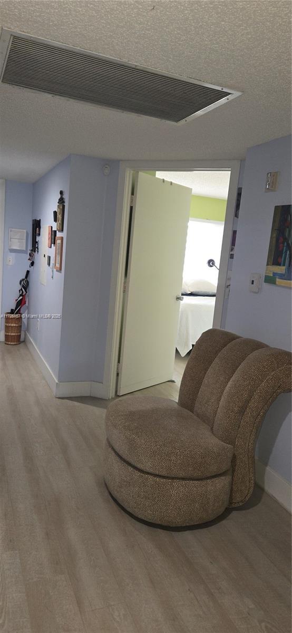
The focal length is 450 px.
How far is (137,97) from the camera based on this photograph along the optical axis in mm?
2133

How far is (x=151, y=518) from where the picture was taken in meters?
2.24

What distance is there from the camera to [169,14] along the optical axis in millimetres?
1410

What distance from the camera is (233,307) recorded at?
317cm

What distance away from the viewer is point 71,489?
2621 mm

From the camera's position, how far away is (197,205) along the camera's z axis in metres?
7.36

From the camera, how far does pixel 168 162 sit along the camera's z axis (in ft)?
12.0

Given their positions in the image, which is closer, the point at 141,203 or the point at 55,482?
the point at 55,482

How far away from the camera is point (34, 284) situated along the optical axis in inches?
223

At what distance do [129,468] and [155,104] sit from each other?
5.97 feet

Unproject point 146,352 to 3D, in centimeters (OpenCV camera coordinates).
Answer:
(1, 36, 443)

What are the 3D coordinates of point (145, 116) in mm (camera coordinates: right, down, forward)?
(-1, -1056, 2369)

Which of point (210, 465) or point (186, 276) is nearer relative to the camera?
point (210, 465)

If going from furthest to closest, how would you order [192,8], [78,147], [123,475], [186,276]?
[186,276], [78,147], [123,475], [192,8]

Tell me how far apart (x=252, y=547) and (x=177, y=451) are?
630 millimetres

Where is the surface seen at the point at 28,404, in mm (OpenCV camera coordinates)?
(-1011, 757, 3850)

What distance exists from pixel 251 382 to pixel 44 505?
130 cm

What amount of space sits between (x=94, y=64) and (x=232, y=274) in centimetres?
174

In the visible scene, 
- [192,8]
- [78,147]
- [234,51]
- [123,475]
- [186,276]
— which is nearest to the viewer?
[192,8]

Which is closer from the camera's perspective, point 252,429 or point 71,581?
point 71,581

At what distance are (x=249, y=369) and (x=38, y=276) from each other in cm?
362

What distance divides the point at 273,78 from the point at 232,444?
170cm

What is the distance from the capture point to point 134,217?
3.98 metres
